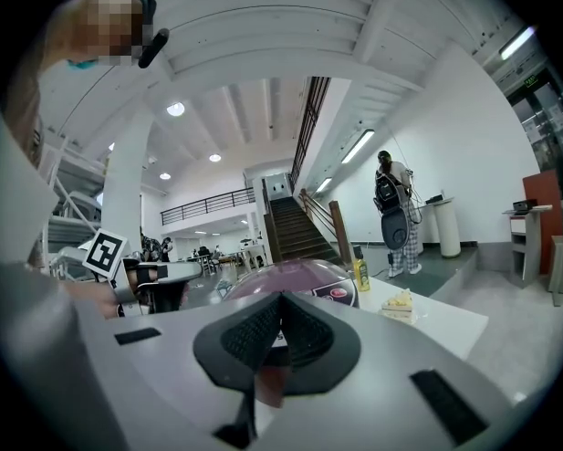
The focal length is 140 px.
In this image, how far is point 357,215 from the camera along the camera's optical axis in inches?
154.79

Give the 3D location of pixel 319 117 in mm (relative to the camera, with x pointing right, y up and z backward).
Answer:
(695, 1990, -2089)

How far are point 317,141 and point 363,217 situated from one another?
2493mm

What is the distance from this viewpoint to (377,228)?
123.10 inches

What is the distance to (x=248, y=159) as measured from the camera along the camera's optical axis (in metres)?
7.100

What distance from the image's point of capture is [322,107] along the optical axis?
6.129 feet

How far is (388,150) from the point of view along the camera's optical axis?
2.146 metres

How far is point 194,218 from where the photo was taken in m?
6.612

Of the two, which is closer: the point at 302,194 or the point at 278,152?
the point at 302,194

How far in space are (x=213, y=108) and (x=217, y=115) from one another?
41.9 centimetres

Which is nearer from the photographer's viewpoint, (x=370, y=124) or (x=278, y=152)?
(x=370, y=124)

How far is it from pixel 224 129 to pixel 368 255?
757.1 cm

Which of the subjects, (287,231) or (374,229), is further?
(287,231)

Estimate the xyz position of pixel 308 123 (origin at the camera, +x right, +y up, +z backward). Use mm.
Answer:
(676, 2558, -2951)

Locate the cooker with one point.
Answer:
(297, 271)

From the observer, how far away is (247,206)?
682.5cm

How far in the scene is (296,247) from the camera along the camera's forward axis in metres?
3.349

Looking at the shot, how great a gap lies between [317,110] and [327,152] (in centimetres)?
89.9
